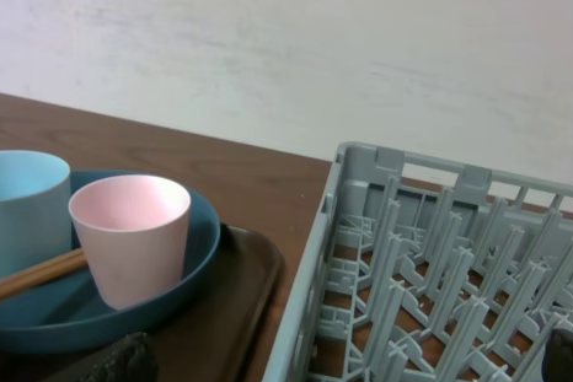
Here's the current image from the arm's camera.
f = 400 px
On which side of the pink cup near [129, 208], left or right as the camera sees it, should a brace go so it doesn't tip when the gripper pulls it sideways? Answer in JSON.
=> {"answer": "right"}
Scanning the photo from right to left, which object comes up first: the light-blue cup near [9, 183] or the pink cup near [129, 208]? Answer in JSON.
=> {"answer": "the pink cup"}
